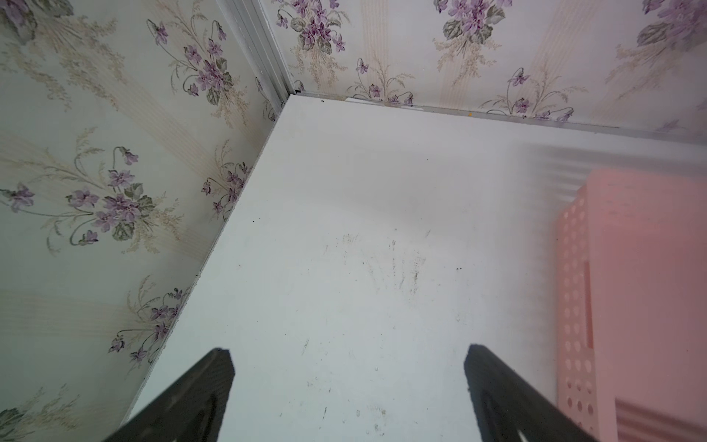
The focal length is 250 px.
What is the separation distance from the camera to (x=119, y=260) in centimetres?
31.2

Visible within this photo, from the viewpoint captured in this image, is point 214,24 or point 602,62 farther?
point 214,24

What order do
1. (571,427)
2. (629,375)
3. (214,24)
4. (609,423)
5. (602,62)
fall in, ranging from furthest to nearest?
(214,24) → (602,62) → (629,375) → (609,423) → (571,427)

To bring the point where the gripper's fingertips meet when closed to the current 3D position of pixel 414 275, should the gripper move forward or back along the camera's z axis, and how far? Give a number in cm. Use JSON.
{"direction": "forward", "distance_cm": 21.6}

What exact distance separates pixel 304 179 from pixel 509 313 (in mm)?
320

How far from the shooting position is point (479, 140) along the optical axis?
0.37 meters

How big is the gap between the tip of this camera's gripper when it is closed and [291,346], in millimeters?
242

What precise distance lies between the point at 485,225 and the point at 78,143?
18.29 inches

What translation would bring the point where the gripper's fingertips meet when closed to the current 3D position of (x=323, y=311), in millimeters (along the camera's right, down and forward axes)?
(-33, 60, 219)

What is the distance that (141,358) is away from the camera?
362 millimetres

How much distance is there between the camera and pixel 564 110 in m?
0.37

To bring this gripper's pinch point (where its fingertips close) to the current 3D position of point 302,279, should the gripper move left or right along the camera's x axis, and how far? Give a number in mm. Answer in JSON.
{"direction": "left", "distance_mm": 63}

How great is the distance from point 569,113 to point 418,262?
312mm

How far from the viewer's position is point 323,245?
0.35 m

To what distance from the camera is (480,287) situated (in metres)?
0.29

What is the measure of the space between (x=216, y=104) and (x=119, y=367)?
37.7 centimetres

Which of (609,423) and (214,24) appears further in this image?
(214,24)

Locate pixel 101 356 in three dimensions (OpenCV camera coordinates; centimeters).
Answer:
(-31.3, 16.5, 31.3)

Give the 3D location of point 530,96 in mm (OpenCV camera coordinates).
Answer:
(268, -168, 365)

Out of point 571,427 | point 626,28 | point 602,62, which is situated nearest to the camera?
point 571,427

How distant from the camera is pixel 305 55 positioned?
435mm

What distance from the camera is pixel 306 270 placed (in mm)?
339

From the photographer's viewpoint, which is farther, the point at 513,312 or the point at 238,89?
the point at 238,89

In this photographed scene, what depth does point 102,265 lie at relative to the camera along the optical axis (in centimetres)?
29.5

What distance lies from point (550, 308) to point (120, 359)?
21.33 inches

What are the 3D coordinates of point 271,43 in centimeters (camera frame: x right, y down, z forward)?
(-13.3, -28.0, 42.5)

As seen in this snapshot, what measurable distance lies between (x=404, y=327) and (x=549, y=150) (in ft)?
1.00
